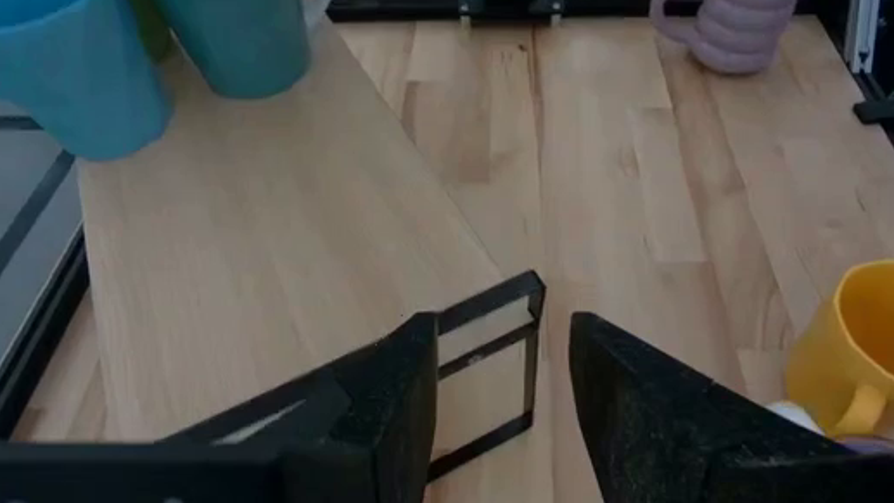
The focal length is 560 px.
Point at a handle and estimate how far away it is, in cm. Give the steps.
Location: (867, 405)
Edges: (850, 434), (876, 389)
Apparent size = sqrt((876 - 850)^2 + (434 - 389)^2) = 52 px
Actual size: about 2.9 cm
Distance from the camera = focal length * actual size / apparent size = 560 * 2.9 / 52 = 31.2 cm
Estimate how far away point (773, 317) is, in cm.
42.3
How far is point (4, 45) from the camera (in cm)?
27.7
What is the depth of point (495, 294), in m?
0.24
